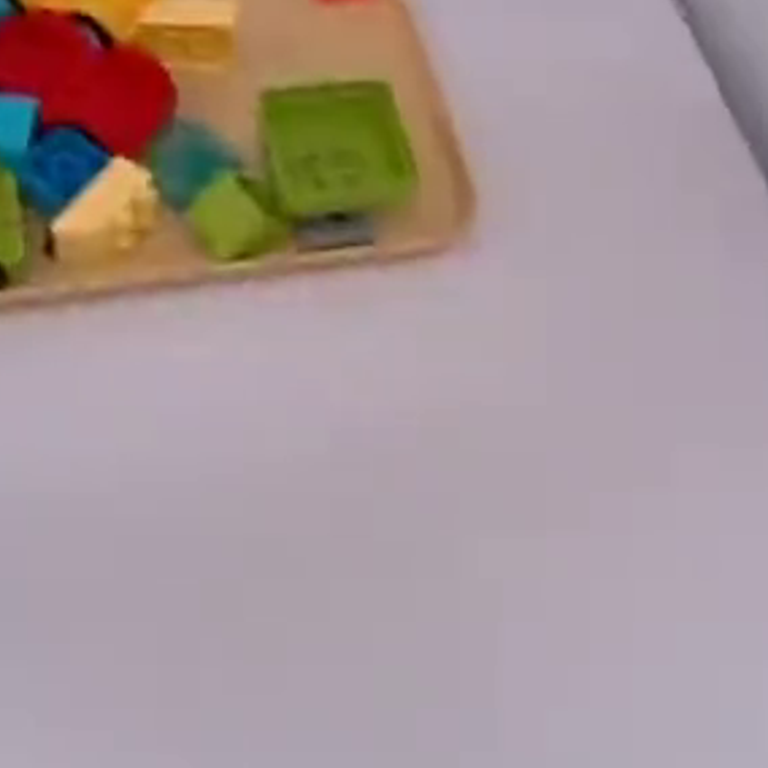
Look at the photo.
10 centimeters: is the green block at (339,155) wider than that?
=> no
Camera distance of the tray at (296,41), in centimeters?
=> 56.9
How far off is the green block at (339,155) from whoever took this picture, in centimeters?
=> 48.5
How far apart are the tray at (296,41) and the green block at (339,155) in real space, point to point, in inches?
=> 4.5
